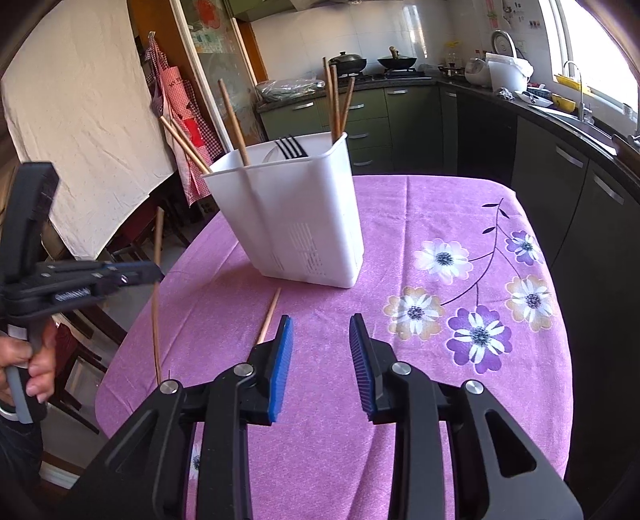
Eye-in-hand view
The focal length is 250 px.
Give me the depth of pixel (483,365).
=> 17.2 centimetres
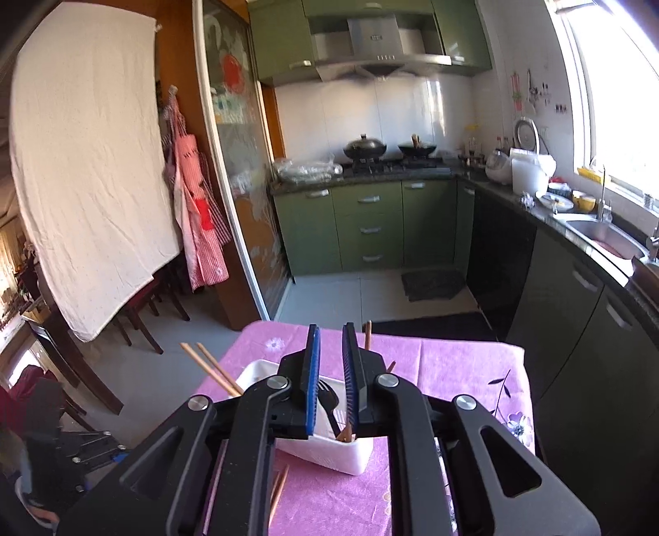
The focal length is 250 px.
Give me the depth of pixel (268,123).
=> 167.3 centimetres
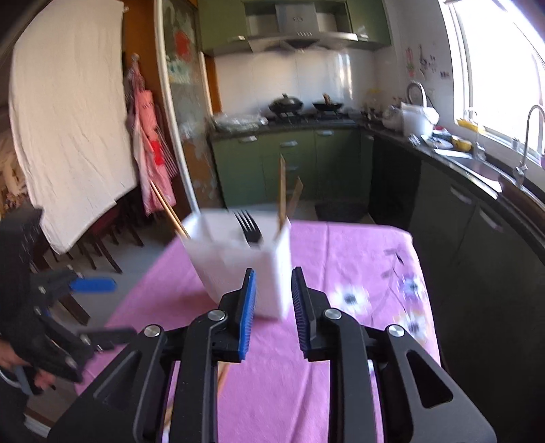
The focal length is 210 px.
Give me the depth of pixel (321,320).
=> 7.8 centimetres
